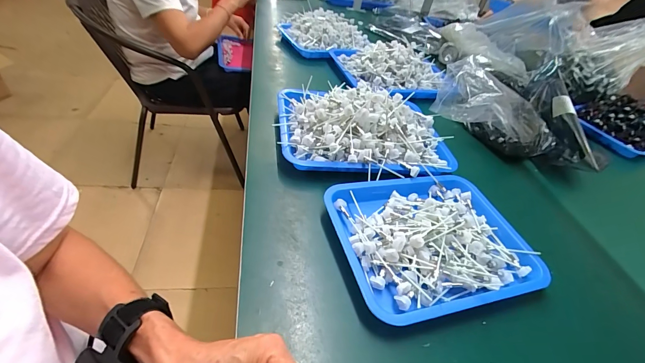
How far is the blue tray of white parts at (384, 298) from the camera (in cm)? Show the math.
Edges: (346, 259), (543, 260)
Physical span ≈ 28.6 cm
Span in pixels = √((543 − 346)² + (260 − 259)²) = 197 px
Focal length ≈ 310 px
Distance = focal length × physical span / span in pixels = 310 × 28.6 / 197 = 45.0 cm
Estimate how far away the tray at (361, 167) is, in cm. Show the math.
Edges: (277, 142), (451, 152)
Physical span ≈ 34.1 cm
Span in pixels = √((451 − 277)² + (152 − 142)²) = 174 px
Distance = focal length × physical span / span in pixels = 310 × 34.1 / 174 = 60.8 cm
